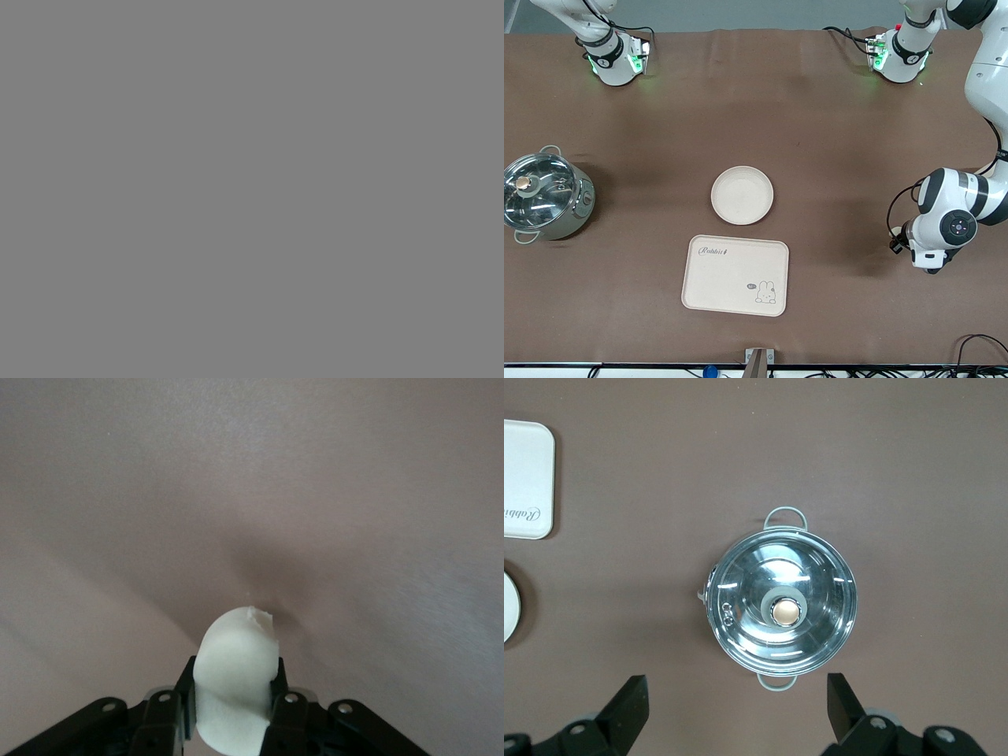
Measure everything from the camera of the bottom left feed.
how much up/down does the arm need to go, in the gripper frame, to face the bun seen at (235, 654) straight on
a. down: 30 millimeters
b. up: 30 millimeters
Answer: b
